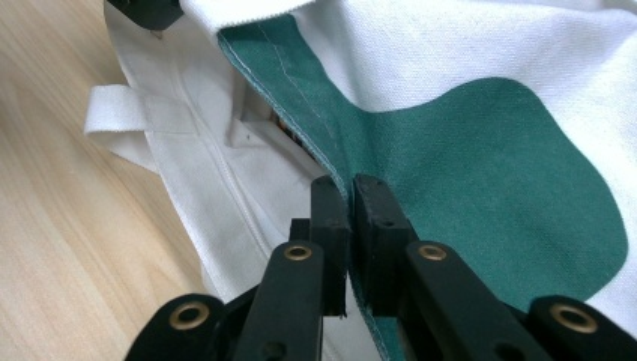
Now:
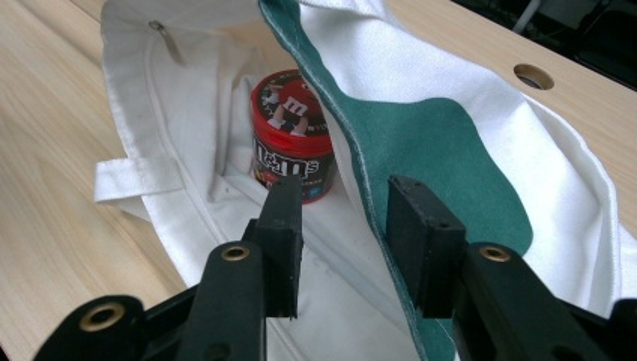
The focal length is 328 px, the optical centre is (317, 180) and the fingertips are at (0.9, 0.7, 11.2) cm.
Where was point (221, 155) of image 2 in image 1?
[240, 99]
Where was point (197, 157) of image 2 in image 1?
[213, 101]
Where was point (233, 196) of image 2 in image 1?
[255, 144]
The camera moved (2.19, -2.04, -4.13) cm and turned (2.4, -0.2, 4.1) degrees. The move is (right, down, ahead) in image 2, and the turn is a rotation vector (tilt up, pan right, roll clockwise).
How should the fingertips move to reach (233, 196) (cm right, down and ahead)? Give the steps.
Same point in image 1: (255, 144)
Lens distortion: small
Without the rotation = (255, 144) rotated by (-2.4, 0.2, -4.1) degrees = (254, 162)
Parallax in y = 162 − 196 = -34 px
Pixels from centre = 162 − 180 = -18 px
Depth = (focal length × move down − pixels from centre × move ahead) ÷ parallax = (328 × (-2.04) − (-18) × (-4.13)) ÷ (-34) = (-669.12 − 74.34) ÷ (-34) = -743.46 ÷ (-34) = 21.9 cm
Right of the camera = (x − centre x) × depth ÷ focal length = (233 − 317) × 21.9 ÷ 328 = -5.6 cm
Down from the camera = (y − centre y) × depth ÷ focal length = (196 − 180) × 21.9 ÷ 328 = 1.1 cm
From the fingertips = (right, down, depth) − fingertips = (-5.6, 1.1, 21.9) − (0.9, 0.7, 11.2) = (-6.5, 0.4, 10.7) cm
Between the fingers? no
